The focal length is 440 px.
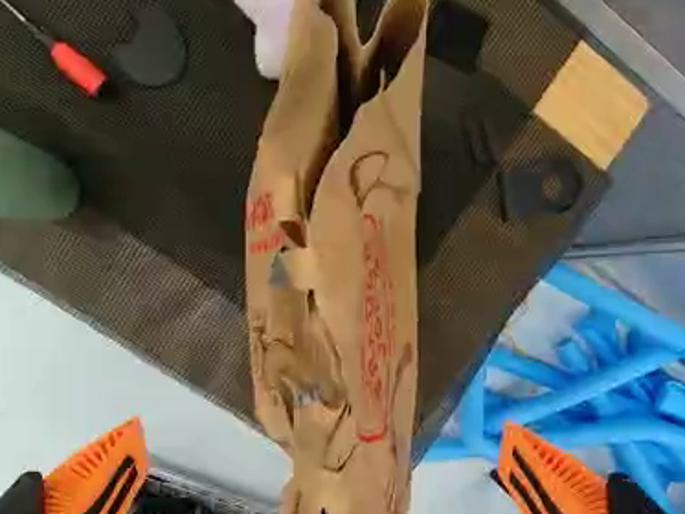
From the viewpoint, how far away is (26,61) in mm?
501

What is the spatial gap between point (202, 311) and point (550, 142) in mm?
463

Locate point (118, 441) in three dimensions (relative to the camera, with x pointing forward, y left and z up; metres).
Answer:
(0.144, 0.080, -0.065)

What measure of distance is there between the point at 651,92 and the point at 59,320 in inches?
50.07

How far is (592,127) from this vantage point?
22.76 inches

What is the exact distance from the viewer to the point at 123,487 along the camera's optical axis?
0.461 ft

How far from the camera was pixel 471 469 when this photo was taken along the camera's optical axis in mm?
1186

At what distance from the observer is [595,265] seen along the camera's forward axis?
1120mm

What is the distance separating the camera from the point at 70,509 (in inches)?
4.43

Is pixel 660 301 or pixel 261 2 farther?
pixel 660 301

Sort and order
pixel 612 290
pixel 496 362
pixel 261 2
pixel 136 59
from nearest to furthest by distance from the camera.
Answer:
pixel 261 2
pixel 136 59
pixel 612 290
pixel 496 362

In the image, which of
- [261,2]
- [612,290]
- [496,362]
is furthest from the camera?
[496,362]

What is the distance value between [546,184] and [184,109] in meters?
0.43

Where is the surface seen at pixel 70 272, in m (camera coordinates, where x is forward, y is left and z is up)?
(0.496, 0.313, -0.018)

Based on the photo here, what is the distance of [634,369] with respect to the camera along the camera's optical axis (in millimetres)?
1064

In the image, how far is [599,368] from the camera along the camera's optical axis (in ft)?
3.67

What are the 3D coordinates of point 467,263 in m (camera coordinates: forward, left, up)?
(0.552, -0.154, -0.011)

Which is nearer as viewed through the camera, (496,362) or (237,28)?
(237,28)

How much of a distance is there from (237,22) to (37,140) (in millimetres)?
256

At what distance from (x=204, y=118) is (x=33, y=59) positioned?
191 millimetres

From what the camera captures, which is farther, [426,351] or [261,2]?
[426,351]

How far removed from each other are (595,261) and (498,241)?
26.49 inches

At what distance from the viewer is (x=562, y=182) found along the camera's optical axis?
1.856 feet
